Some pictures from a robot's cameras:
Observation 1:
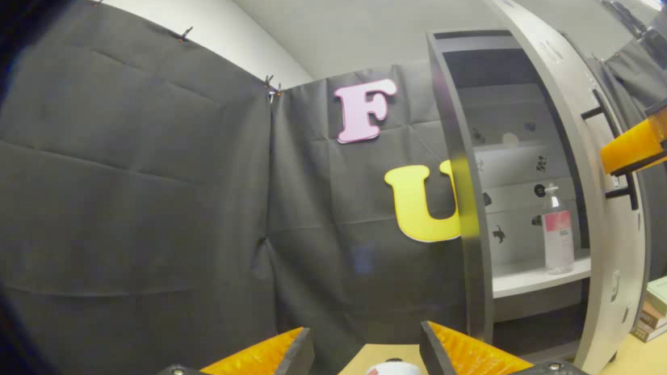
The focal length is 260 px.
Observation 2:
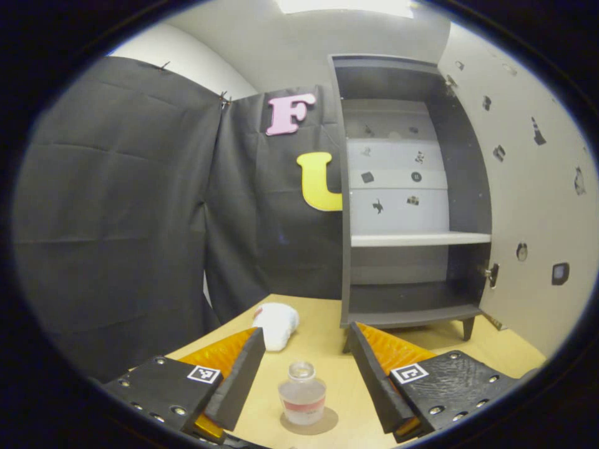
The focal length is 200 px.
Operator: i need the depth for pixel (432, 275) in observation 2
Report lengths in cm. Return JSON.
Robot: {"result_cm": 56.7}
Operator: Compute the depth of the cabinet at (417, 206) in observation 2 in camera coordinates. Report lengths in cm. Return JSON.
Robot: {"result_cm": 60.4}
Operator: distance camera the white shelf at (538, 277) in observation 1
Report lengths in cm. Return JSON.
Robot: {"result_cm": 36.7}
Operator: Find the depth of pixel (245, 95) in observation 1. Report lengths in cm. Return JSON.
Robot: {"result_cm": 118.6}
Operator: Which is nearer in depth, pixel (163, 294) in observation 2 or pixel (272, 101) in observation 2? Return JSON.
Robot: {"result": "pixel (163, 294) in observation 2"}
